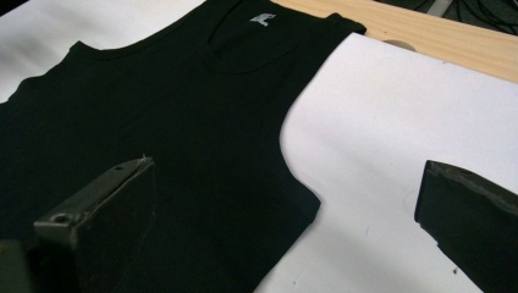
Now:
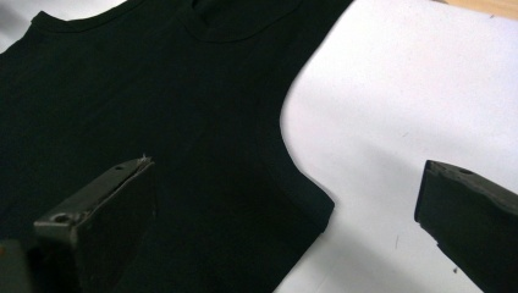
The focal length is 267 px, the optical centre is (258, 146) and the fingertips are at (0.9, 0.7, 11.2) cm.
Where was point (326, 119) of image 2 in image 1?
[316, 137]
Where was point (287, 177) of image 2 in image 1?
[285, 182]
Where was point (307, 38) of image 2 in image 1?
[302, 73]
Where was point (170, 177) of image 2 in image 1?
[191, 181]
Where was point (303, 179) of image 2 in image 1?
[297, 183]
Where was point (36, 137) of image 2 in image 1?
[78, 146]
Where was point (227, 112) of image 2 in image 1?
[237, 130]
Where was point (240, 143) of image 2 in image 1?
[247, 155]
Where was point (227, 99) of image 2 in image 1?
[237, 120]
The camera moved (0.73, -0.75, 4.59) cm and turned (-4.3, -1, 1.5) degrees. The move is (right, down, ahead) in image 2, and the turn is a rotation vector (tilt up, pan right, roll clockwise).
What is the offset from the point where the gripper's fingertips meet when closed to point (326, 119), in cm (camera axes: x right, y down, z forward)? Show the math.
In image 1: (316, 137)
Lens distortion: small
Corrected for the turn = (316, 137) rotated by (4.3, 1, -1.5) degrees = (321, 115)
Disparity in x = 321 − 326 = -5 px, too small to triangulate
Estimated depth ≈ 17.8 cm
Right of the camera = (x − centre x) × depth / focal length = (326 − 258) × 17.8 / 267 = 4.5 cm
Down from the camera = (y − centre y) × depth / focal length = (119 − 146) × 17.8 / 267 = -1.8 cm
Offset = (right, down, depth) − fingertips = (4.5, -1.8, 17.8) − (0.9, 0.7, 11.2) = (3.6, -2.5, 6.6) cm
Between the fingers? no
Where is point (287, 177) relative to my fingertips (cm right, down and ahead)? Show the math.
In image 1: (285, 182)
Lens distortion: small
Corrected for the turn = (285, 182) rotated by (4.3, 1, -1.5) degrees = (290, 161)
Disparity in y = 161 − 177 = -16 px
Pixels from centre = 161 − 146 = 15 px
Depth = (focal length × move down − pixels from centre × move ahead) / disparity = (267 × (-0.75) − 15 × 4.59) / (-16) = (-200.25 − 68.85) / (-16) = -269.1 / (-16) = 16.8 cm
Right of the camera = (x − centre x) × depth / focal length = (287 − 258) × 16.8 / 267 = 1.8 cm
Down from the camera = (y − centre y) × depth / focal length = (177 − 146) × 16.8 / 267 = 2.0 cm
Offset = (right, down, depth) − fingertips = (1.8, 2.0, 16.8) − (0.9, 0.7, 11.2) = (0.9, 1.3, 5.6) cm
Between the fingers? no
